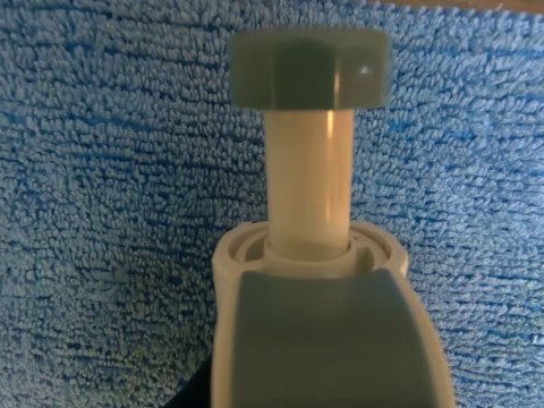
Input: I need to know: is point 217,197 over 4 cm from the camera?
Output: yep
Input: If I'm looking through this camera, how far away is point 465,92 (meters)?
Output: 0.075
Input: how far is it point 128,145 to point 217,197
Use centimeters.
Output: 2.2
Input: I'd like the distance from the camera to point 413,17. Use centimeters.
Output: 7.3
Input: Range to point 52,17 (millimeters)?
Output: 77
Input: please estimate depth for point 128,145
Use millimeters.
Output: 82
